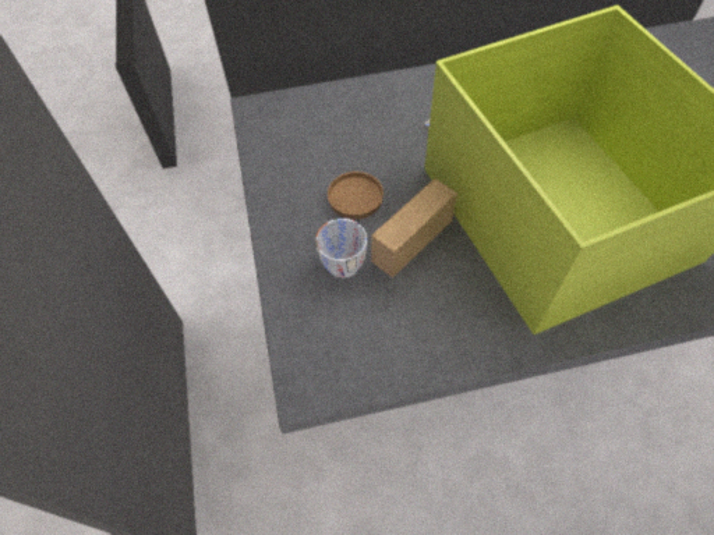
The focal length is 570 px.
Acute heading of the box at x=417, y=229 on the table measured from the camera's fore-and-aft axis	45 degrees
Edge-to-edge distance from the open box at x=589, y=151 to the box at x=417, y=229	1 cm
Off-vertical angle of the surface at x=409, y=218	90 degrees
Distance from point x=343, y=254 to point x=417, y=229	12 cm
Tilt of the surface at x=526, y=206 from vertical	0 degrees
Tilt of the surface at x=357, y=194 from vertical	90 degrees
